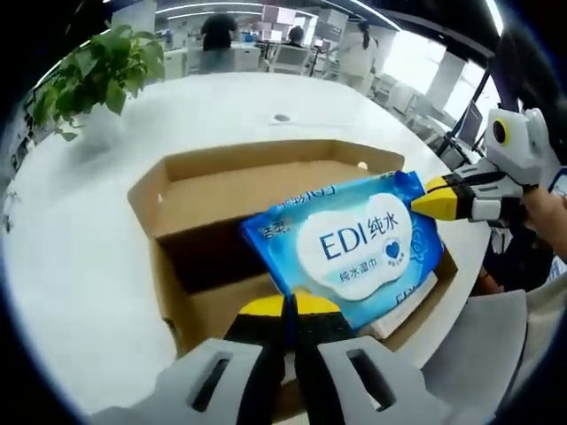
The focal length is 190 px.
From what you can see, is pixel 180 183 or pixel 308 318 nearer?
pixel 308 318

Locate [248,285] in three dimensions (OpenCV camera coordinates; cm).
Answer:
(-4.6, 8.2, 19.2)

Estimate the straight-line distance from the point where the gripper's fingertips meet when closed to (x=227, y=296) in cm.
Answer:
9.5

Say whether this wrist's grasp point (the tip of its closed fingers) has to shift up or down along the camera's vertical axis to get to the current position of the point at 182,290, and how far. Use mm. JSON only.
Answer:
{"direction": "down", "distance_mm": 24}

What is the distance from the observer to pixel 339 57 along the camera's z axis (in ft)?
8.701

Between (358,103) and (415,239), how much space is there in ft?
2.731

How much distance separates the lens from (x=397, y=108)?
3.884 metres

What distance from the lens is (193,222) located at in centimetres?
13.2

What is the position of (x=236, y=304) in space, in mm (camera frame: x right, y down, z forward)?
(-57, 99, 177)

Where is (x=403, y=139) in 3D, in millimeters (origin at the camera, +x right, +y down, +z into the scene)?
(446, -283, 603)

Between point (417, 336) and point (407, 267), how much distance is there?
16.8cm

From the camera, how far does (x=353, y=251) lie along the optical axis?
0.127m

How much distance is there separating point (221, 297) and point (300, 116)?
19.02 inches

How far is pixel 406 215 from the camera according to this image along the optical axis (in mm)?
150

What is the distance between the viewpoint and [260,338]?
6.4cm

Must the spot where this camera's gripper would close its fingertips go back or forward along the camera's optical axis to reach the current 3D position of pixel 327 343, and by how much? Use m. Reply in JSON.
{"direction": "back", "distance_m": 0.066}

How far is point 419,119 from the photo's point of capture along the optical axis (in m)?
1.836

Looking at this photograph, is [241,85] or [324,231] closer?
[324,231]

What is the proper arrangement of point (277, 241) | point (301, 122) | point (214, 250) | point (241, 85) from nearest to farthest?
1. point (277, 241)
2. point (214, 250)
3. point (301, 122)
4. point (241, 85)

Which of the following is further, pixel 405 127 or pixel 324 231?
pixel 405 127

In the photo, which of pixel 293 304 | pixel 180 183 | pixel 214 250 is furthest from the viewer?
pixel 180 183

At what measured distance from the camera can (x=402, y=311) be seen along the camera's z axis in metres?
0.143

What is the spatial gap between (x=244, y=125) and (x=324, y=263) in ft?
1.253

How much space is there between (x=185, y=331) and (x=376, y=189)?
0.642 ft

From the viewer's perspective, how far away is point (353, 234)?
13.1 cm

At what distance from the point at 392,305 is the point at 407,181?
114 mm

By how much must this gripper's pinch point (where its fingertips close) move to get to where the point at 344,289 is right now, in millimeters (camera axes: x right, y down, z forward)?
(40, 4, -6)
